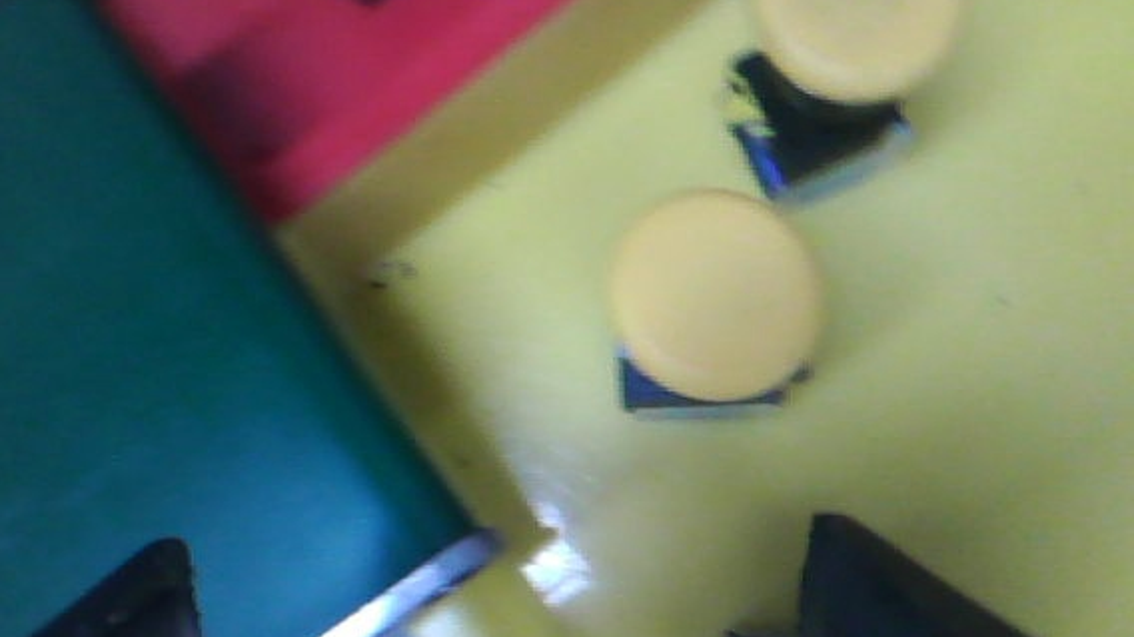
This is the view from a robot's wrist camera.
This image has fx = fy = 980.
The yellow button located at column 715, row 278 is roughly 36 millimeters across.
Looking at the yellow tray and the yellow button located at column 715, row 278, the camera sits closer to the yellow button.
